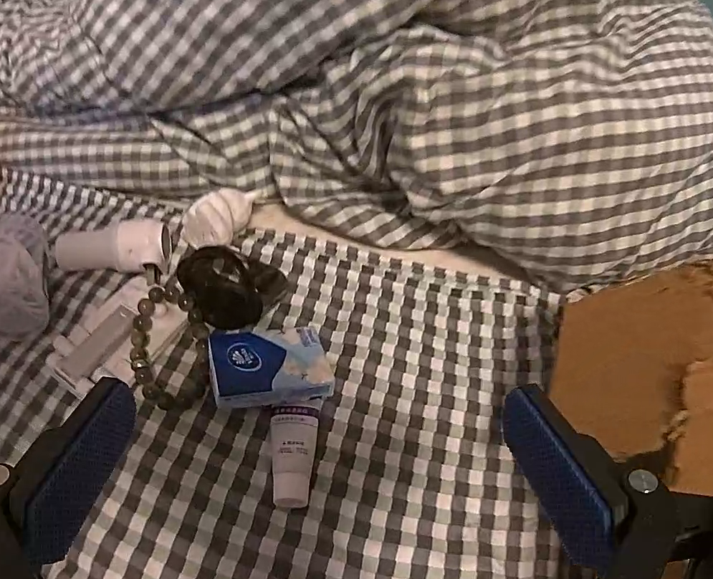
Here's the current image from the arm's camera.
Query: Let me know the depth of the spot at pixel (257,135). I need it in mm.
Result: Depth: 373 millimeters.
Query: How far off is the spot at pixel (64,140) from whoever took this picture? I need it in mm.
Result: Approximately 352 millimeters.
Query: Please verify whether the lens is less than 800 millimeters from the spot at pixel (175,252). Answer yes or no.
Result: yes
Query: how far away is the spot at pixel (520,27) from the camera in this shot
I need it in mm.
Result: 285 millimeters.
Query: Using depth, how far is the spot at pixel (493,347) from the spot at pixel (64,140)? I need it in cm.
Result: Around 43.8 centimeters, point to point.
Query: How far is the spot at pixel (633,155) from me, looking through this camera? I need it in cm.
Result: Around 27.2 centimeters.
